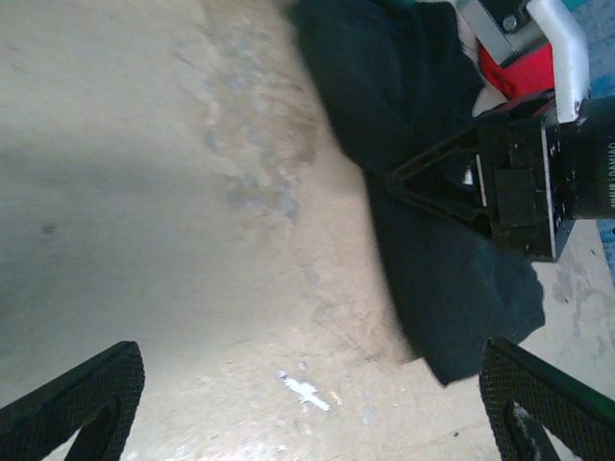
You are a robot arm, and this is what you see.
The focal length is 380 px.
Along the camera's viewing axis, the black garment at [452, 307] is 24 cm out.
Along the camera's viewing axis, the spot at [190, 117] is 19 cm out.
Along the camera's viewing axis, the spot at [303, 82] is 25 cm out.
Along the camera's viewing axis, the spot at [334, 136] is 25 cm out.
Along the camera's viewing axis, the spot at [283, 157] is 22 cm out.
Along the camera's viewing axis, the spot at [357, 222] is 25 cm out.
